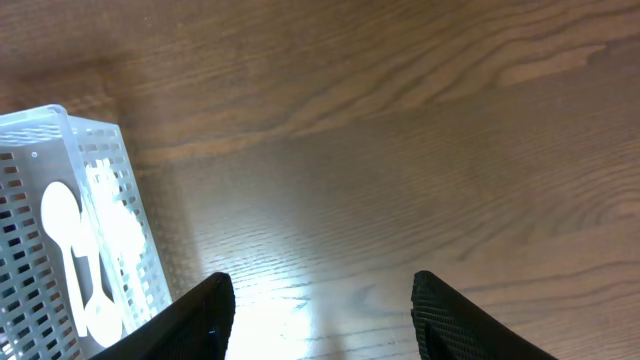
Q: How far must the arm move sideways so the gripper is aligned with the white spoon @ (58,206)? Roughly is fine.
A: Left by 11 inches
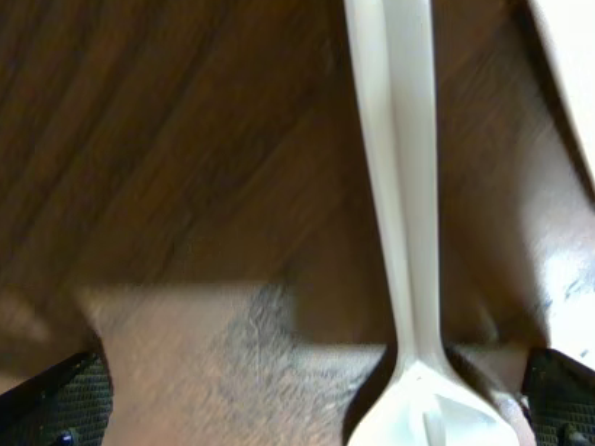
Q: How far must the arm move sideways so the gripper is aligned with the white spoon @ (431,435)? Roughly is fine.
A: Right by 1 inch
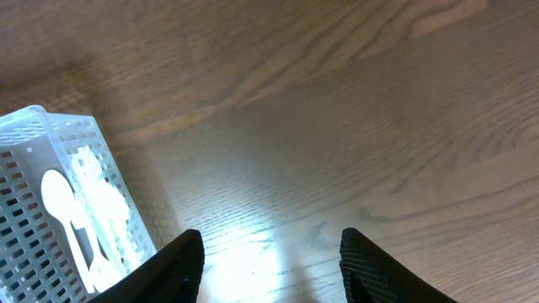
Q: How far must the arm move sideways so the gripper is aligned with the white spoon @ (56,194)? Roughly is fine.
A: Left by 10 inches
